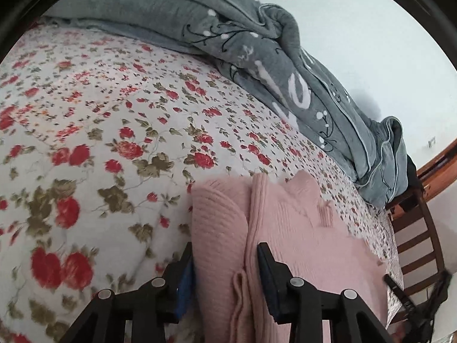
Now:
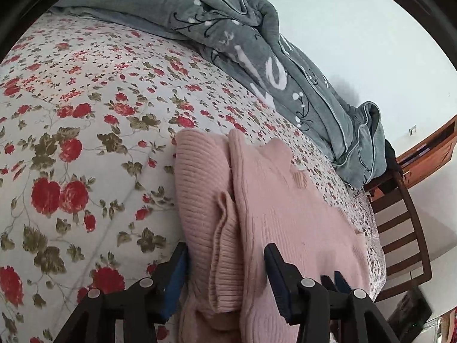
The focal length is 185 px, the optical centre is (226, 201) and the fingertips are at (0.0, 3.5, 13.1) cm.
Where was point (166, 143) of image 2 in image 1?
[181, 193]
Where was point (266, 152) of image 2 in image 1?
[291, 189]
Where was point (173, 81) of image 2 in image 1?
[189, 105]
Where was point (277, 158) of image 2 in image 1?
[303, 194]
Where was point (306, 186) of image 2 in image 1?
[332, 222]
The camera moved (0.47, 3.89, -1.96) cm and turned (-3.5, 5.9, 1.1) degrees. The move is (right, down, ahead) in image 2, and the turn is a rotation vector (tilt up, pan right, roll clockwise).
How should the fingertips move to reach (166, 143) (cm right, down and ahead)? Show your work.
Match in image 1: (181, 193)
Lens distortion: too large to triangulate
Depth by eye ≈ 15.7 cm
Right of the camera ≈ -5.5 cm
Down from the camera ≈ -5.3 cm
Offset = (right, down, depth) - fingertips = (-5.5, -5.3, 15.7) - (0.0, 3.5, 13.1) = (-5.5, -8.8, 2.6) cm
Between the fingers? no
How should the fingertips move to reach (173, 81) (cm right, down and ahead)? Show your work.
Match in image 1: (189, 105)
Lens distortion: too large to triangulate
Depth by eye ≈ 22.0 cm
Right of the camera ≈ -7.8 cm
Down from the camera ≈ -17.5 cm
Offset = (right, down, depth) - fingertips = (-7.8, -17.5, 22.0) - (0.0, 3.5, 13.1) = (-7.8, -21.0, 8.9) cm
Between the fingers? no
